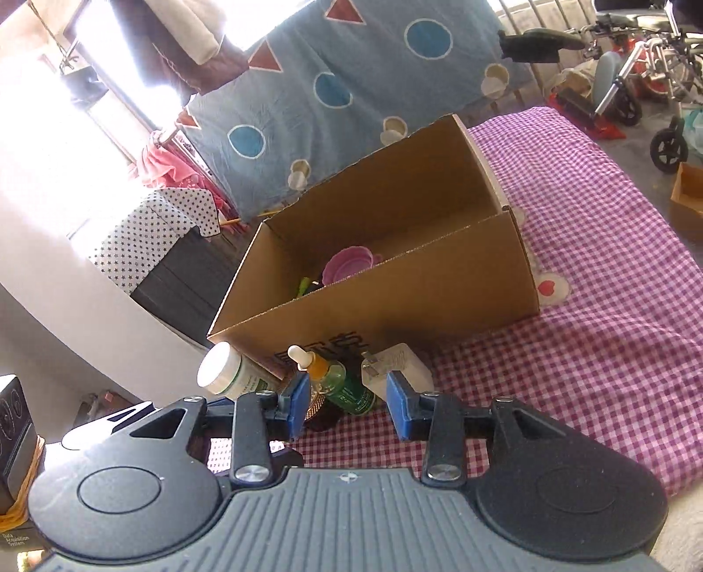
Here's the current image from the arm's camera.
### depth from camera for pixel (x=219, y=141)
~153.3 cm

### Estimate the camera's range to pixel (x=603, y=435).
~14.9 cm

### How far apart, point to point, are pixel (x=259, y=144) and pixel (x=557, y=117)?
~150.5 cm

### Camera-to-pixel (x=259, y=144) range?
~153.7 cm

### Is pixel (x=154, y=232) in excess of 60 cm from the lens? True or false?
true

